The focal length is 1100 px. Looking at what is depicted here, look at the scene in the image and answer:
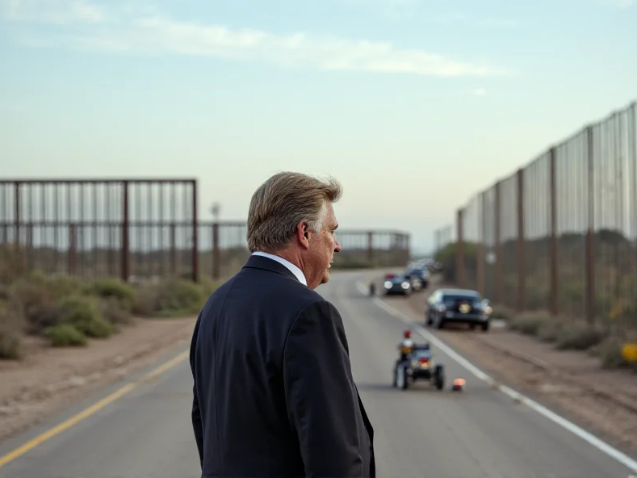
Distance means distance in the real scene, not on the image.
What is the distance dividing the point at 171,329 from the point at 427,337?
8839 millimetres

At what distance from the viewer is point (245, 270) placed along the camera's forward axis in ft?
11.9

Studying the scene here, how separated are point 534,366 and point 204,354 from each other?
2262cm

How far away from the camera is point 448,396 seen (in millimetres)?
18155

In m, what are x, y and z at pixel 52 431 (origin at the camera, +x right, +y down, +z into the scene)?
(-3.33, 2.41, 13.81)

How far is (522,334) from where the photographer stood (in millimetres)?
39310

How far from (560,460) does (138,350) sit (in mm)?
17971

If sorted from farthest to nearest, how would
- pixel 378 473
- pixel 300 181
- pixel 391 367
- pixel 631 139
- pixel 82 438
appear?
pixel 631 139, pixel 391 367, pixel 82 438, pixel 378 473, pixel 300 181

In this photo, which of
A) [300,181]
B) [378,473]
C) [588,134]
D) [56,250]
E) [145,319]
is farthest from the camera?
[56,250]

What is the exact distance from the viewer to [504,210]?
59.7m

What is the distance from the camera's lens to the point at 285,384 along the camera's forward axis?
3.28 metres

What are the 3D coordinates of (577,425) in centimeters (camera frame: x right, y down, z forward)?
(352, 253, 1496)

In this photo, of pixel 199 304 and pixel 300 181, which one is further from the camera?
pixel 199 304

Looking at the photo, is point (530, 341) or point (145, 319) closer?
point (530, 341)

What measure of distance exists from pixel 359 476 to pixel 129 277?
50225 millimetres

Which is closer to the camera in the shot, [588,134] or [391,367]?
[391,367]

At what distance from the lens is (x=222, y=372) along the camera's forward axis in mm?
3473

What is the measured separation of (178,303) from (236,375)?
151 feet

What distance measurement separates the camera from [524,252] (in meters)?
49.9

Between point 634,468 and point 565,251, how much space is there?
95.7 feet

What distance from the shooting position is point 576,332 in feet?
103

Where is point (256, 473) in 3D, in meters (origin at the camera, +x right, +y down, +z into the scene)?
(-0.19, 0.72, 3.37)

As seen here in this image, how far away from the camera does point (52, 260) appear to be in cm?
7157
